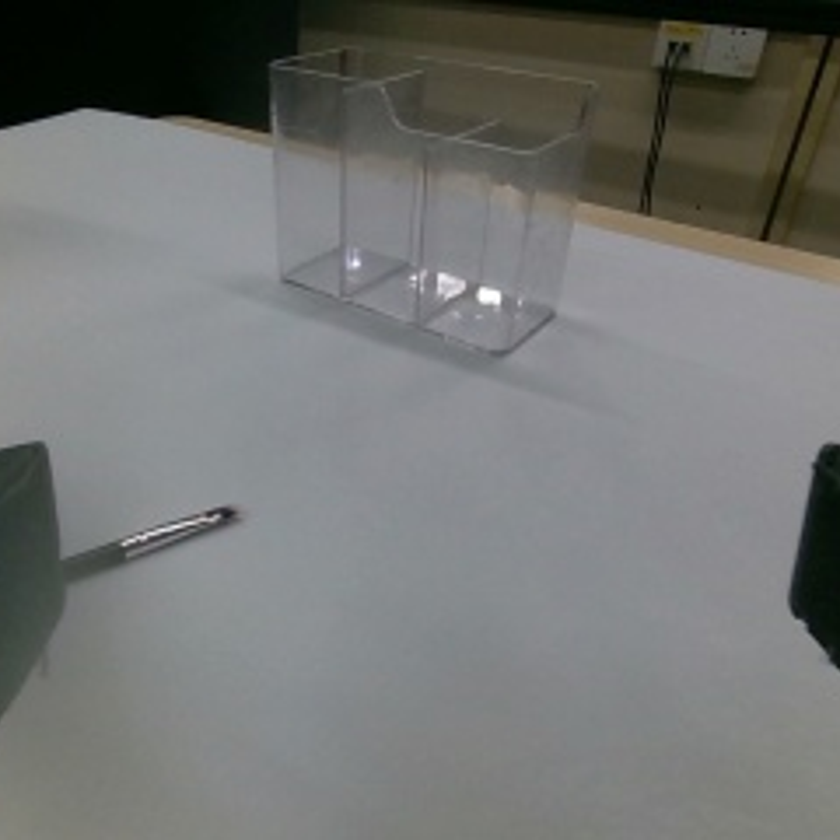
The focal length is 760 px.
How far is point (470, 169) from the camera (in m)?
0.283
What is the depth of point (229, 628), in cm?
20.0
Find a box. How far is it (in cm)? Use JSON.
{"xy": [432, 148], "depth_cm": 28.9}
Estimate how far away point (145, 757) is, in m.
0.169
